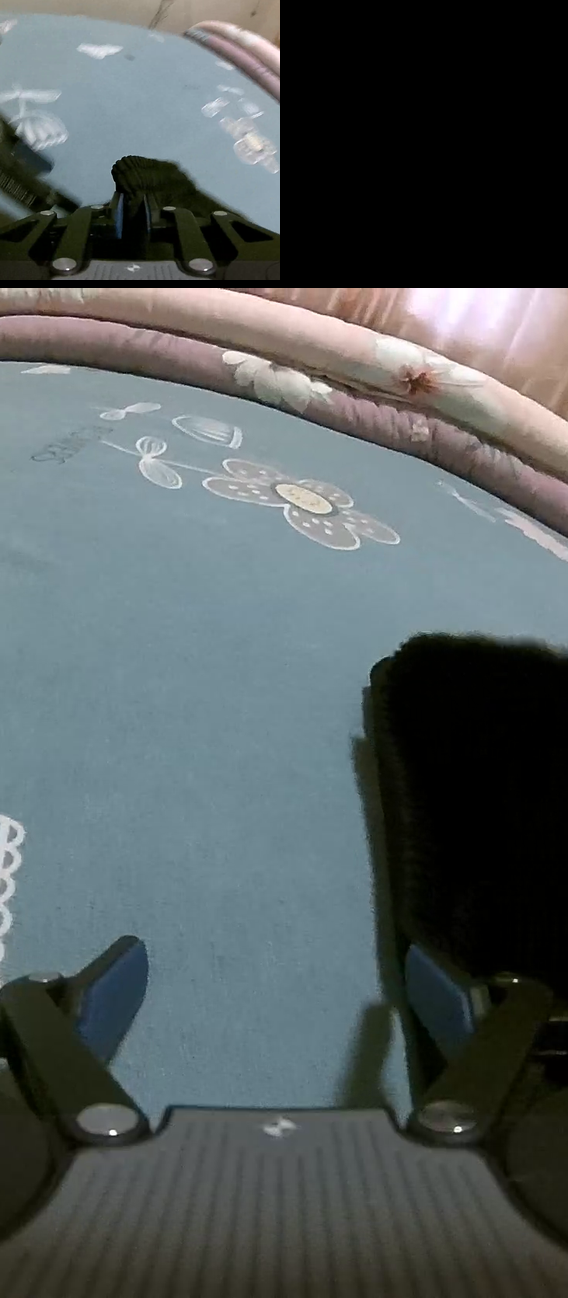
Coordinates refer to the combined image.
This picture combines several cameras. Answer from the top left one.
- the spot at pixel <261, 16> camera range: 199.1 cm
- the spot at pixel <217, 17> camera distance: 174.9 cm
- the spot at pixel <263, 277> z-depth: 4.6 cm
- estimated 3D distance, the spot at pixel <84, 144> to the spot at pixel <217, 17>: 194.4 cm
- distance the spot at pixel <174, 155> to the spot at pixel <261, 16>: 245.7 cm
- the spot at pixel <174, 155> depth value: 38.2 cm
